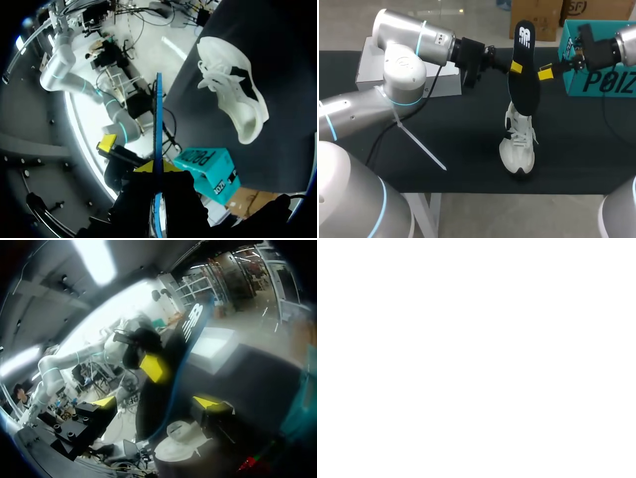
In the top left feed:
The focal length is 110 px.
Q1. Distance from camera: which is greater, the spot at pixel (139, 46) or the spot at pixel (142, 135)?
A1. The spot at pixel (142, 135)

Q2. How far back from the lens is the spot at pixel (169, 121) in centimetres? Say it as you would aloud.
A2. Seventy-nine centimetres

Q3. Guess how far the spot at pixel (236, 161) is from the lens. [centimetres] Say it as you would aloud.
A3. Thirty-six centimetres

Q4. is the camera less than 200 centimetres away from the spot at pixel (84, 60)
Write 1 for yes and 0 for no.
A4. 0

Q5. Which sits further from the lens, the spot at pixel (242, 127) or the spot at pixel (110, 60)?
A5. The spot at pixel (110, 60)

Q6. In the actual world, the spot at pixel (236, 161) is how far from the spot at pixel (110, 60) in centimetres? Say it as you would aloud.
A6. Three hundred thirty-three centimetres

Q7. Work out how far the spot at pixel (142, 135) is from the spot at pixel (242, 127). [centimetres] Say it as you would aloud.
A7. Two hundred ninety centimetres

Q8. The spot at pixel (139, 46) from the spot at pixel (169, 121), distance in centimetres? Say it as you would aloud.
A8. Two hundred eleven centimetres

